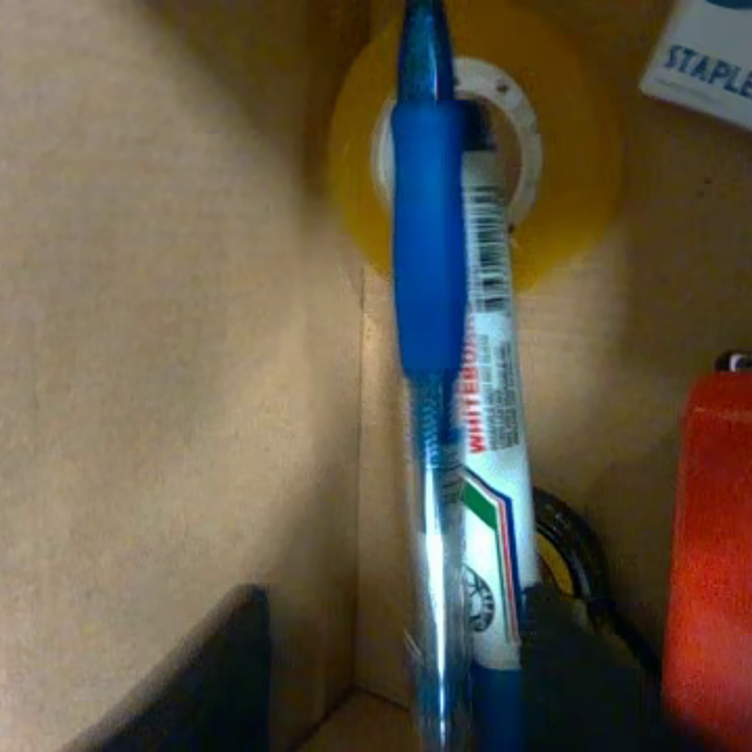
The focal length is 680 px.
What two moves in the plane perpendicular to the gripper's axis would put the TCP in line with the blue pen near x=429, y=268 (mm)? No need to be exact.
5 mm right; 40 mm up
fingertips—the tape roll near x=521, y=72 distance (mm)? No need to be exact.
roughly 94 mm
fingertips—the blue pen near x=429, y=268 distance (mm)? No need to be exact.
roughly 54 mm
